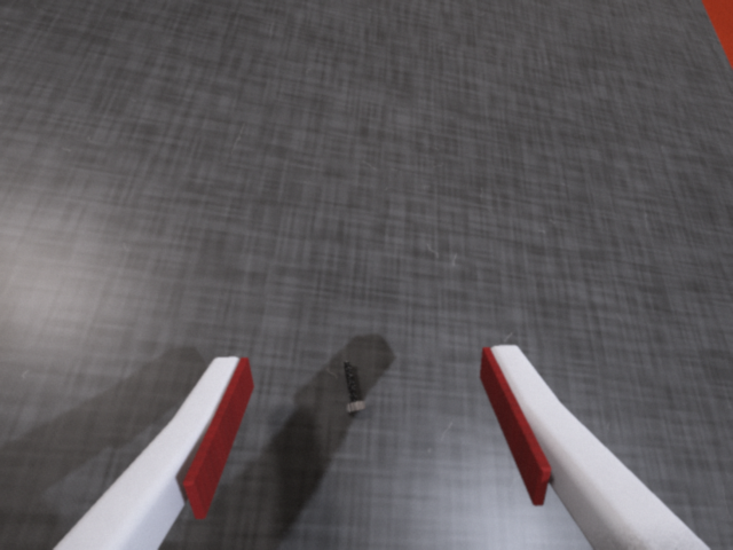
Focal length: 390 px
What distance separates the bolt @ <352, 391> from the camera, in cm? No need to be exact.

14

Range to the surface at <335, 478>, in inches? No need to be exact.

5

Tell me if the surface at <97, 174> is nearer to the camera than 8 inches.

Yes.

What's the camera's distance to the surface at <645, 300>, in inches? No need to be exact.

7

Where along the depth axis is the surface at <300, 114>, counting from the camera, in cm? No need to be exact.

19

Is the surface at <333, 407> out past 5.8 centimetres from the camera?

Yes.

